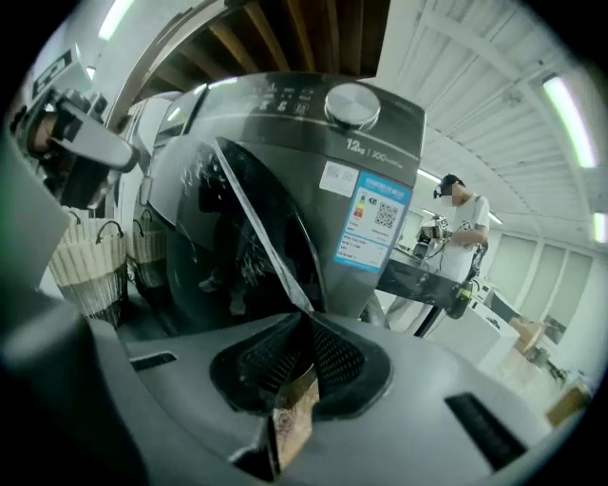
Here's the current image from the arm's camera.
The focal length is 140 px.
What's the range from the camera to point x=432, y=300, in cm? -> About 53.0 cm
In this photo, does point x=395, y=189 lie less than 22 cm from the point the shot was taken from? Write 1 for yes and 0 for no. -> 1
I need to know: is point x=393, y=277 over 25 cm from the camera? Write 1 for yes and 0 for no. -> 1
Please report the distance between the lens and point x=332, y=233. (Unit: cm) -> About 16.8 cm
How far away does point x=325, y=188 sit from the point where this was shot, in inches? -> About 6.3 in
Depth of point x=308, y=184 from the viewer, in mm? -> About 163 mm
